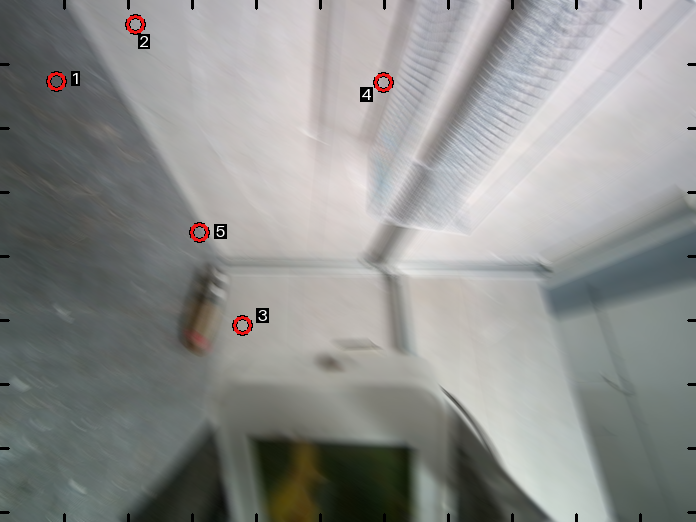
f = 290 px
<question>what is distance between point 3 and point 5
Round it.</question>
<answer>about 0.30m</answer>
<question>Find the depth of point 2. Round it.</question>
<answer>about 0.27m</answer>
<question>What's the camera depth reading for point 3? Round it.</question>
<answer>about 0.76m</answer>
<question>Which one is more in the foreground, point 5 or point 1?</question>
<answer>point 1</answer>
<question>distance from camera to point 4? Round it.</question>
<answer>about 0.34m</answer>
